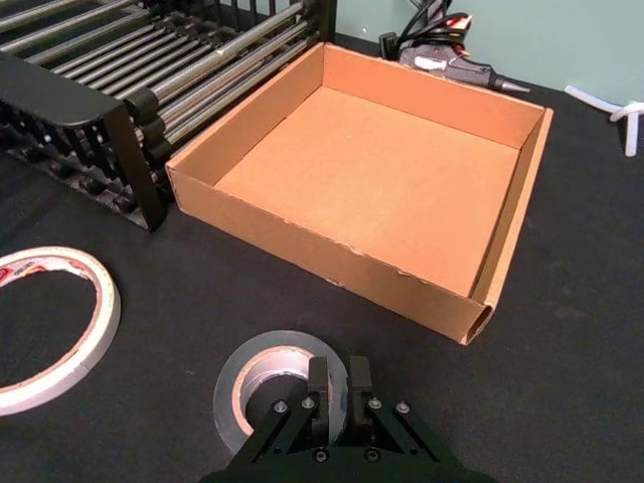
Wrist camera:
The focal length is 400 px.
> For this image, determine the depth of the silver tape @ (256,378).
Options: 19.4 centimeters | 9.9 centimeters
19.4 centimeters
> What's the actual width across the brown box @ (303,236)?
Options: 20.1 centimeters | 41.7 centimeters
20.1 centimeters
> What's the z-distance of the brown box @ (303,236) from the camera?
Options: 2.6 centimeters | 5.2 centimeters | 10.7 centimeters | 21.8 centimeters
21.8 centimeters
